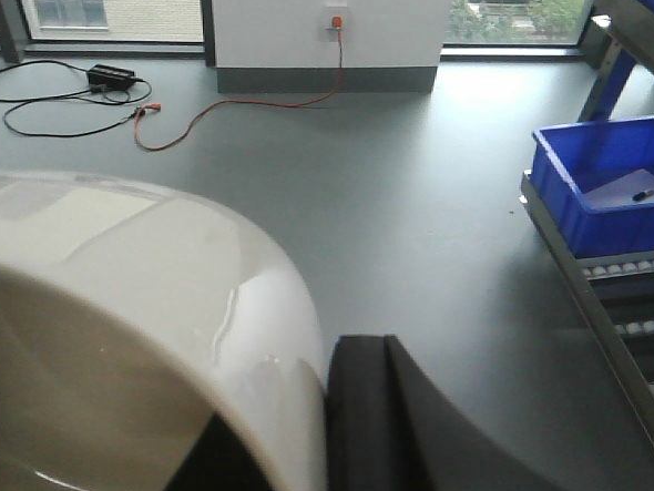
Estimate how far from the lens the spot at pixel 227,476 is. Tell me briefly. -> It's about 83 millimetres away.
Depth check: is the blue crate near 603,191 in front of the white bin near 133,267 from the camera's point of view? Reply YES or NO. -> NO.
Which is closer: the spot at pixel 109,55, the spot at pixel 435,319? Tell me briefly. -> Going with the spot at pixel 435,319.
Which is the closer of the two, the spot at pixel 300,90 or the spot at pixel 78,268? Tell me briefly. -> The spot at pixel 78,268, I think.
